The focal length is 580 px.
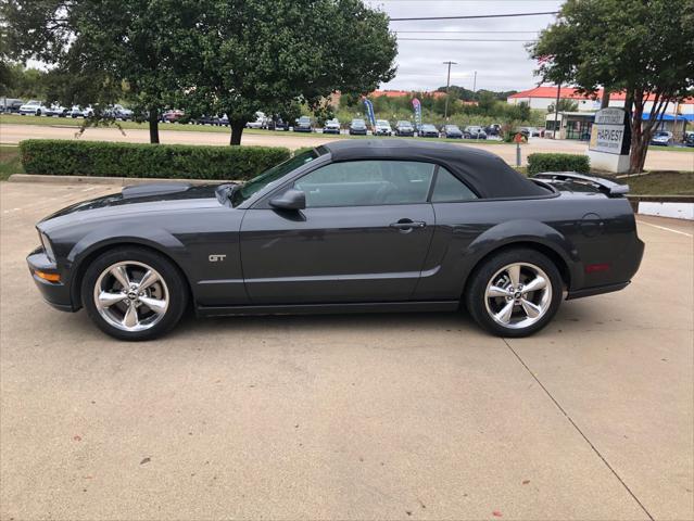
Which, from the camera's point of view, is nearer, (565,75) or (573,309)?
(573,309)

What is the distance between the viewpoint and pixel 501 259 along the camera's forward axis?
4379mm

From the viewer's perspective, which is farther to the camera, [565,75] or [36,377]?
[565,75]

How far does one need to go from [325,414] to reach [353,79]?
1356 centimetres

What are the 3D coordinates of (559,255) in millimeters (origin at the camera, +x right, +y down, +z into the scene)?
(1628, -37, 4457)

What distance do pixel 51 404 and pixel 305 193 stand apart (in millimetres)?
2155

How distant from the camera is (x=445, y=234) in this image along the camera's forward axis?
432 cm

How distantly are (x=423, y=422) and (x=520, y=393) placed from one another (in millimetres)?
764

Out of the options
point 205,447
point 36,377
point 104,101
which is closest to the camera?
point 205,447

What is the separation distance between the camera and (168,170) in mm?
12523

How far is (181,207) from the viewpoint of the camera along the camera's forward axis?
4297 millimetres

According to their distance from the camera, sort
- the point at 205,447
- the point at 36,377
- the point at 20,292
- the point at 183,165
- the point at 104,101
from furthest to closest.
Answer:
the point at 104,101
the point at 183,165
the point at 20,292
the point at 36,377
the point at 205,447

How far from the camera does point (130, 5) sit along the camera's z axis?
12.5 m

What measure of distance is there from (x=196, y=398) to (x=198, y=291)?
968mm

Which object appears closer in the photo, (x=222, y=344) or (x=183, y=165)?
(x=222, y=344)

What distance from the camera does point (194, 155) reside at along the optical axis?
1241 centimetres

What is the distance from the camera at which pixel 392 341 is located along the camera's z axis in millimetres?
4383

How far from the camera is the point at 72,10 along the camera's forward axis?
45.4 feet

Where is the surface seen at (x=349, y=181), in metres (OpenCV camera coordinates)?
(0.02, -0.59, 4.40)

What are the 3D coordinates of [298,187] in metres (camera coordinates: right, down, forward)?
(-0.36, -0.54, 4.33)

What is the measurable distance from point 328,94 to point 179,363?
41.8ft

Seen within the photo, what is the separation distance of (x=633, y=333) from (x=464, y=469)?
2.57 metres

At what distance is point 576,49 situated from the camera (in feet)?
49.2
